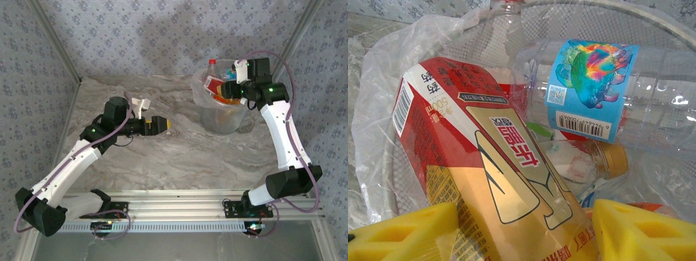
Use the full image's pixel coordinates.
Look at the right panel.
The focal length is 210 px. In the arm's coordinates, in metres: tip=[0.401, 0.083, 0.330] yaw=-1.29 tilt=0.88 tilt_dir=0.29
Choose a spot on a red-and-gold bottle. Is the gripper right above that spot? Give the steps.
Red-and-gold bottle: at (484, 163)
Going straight down, the gripper lands at: (525, 211)
Error right in the image ≈ -0.017 m
Error up in the image ≈ 0.020 m
Image right, in the arm's axes = (cos(yaw), sin(yaw)) = (cos(-1.29), sin(-1.29)) = (0.277, -0.961)
Image up, in the arm's axes = (-sin(yaw), cos(yaw)) = (0.961, 0.277)
Move = error right × image right + error up × image up = -0.017 × (0.277, -0.961) + 0.020 × (0.961, 0.277) = (0.015, 0.022) m
Target = tip + move = (0.401, 0.083) + (0.015, 0.022) = (0.416, 0.105) m
Length of the move = √(0.015² + 0.022²) = 0.027 m
Lined up (within 0.02 m)? 0.027 ≥ 0.02, so no
